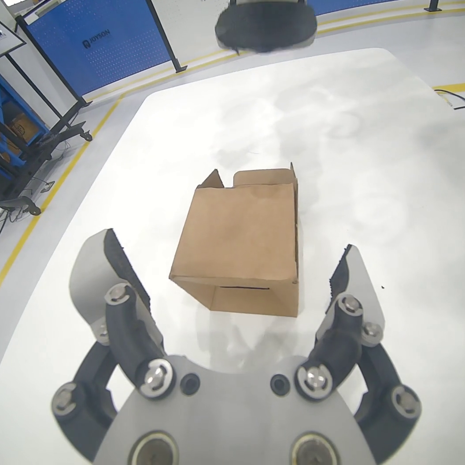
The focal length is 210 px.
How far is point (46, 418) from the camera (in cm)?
17.0
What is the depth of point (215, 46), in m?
2.37
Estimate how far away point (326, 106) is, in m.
0.35
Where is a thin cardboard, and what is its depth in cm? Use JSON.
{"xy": [235, 259], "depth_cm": 13.0}
